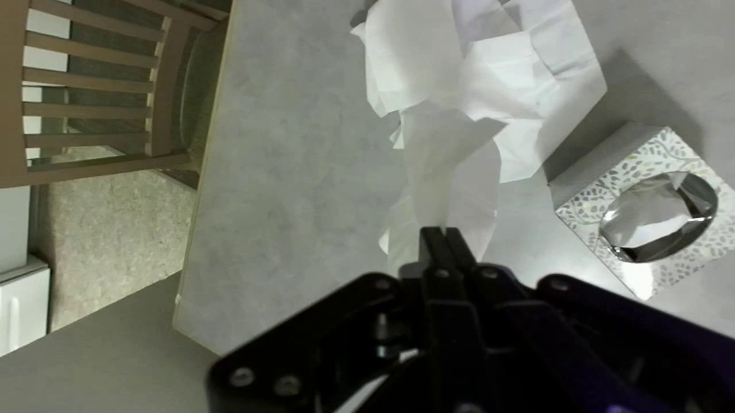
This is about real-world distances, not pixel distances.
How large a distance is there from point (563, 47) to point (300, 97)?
13.59 inches

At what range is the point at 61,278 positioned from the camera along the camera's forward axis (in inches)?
87.83

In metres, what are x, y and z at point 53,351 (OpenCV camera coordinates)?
(-0.640, 0.291, 0.857)

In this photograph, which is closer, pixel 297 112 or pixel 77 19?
pixel 297 112

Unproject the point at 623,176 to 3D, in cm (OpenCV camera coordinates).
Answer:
(22.4, -2.8, 36.9)

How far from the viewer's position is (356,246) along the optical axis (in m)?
0.631

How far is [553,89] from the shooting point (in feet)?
1.571

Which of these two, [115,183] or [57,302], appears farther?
[57,302]

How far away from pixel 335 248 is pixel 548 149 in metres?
0.329

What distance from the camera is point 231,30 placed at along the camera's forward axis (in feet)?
2.039

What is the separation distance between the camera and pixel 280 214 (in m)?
0.667

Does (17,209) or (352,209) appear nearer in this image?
(352,209)

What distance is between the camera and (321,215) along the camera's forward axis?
641 millimetres

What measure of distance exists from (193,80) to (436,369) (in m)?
1.104

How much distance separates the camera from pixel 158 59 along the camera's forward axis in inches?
37.07

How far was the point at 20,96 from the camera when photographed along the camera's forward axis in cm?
77.5

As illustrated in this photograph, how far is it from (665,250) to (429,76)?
0.304 m
